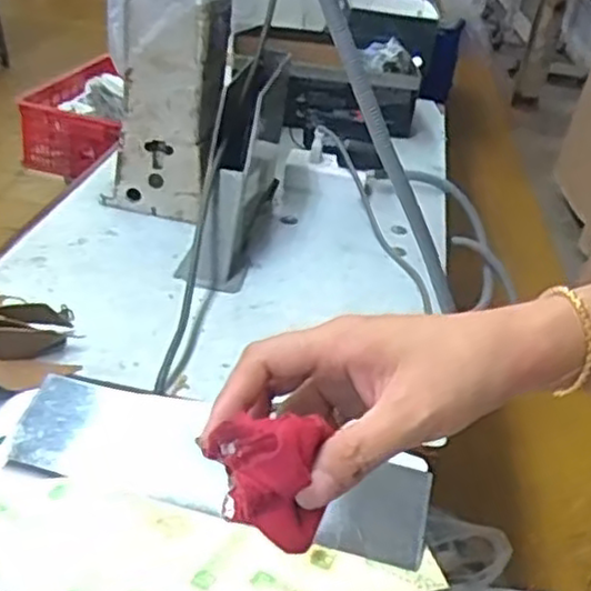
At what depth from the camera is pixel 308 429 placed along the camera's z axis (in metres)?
0.31

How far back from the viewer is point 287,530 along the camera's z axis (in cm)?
31.0

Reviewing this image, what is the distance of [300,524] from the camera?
312 millimetres

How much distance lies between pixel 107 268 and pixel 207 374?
227 mm

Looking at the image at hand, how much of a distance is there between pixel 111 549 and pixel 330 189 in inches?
26.84

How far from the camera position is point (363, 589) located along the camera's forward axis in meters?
0.54

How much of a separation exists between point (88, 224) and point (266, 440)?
0.72 meters

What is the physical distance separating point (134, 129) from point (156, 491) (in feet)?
1.68

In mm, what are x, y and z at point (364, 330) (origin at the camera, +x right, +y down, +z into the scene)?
(29, 15, 329)

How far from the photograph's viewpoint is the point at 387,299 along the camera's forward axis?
3.017 feet

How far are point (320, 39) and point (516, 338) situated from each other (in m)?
1.29

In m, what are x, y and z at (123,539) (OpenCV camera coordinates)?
(-0.121, 0.171, 0.549)

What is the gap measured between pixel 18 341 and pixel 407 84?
88.1 centimetres

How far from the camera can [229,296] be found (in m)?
0.87

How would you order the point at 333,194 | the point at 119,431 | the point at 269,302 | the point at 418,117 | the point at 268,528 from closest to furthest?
1. the point at 268,528
2. the point at 119,431
3. the point at 269,302
4. the point at 333,194
5. the point at 418,117

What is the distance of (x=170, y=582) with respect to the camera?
1.731ft

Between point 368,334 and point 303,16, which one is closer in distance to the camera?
point 368,334

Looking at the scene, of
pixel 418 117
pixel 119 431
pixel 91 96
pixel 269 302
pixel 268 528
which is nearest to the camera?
pixel 268 528

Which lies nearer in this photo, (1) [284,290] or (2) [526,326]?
(2) [526,326]

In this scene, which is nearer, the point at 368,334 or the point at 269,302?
the point at 368,334

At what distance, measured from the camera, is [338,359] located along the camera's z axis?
12.81 inches

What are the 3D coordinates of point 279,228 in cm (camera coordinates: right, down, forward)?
(-2.1, -8.8, 102.8)

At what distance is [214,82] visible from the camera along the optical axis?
95.7 centimetres
